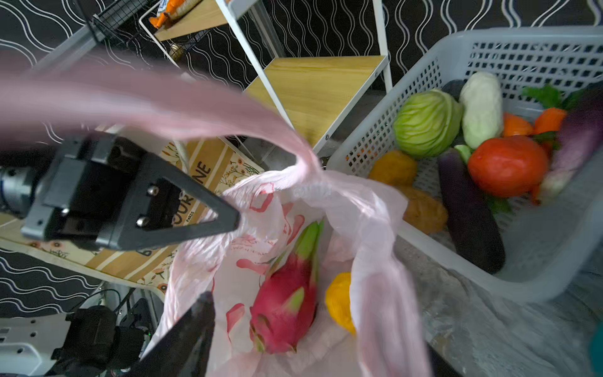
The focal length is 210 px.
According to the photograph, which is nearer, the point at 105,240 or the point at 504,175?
the point at 105,240

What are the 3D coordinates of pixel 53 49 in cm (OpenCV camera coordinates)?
(-46.6, -24.6, 41.3)

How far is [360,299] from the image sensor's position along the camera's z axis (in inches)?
3.89

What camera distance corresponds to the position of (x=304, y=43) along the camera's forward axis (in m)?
0.635

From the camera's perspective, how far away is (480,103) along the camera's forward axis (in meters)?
0.313

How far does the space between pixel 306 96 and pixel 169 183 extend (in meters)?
0.272

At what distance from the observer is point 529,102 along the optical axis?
1.095ft

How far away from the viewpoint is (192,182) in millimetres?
159

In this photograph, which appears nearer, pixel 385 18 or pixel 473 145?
pixel 473 145

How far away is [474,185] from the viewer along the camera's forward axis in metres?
0.285

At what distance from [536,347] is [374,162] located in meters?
0.274

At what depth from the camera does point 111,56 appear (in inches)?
18.55

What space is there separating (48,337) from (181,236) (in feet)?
1.205

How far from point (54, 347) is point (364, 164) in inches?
21.49

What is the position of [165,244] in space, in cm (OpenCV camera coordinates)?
(-8.8, 4.1, 14.9)

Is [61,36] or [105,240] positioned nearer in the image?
[105,240]

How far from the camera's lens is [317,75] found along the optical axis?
0.386m
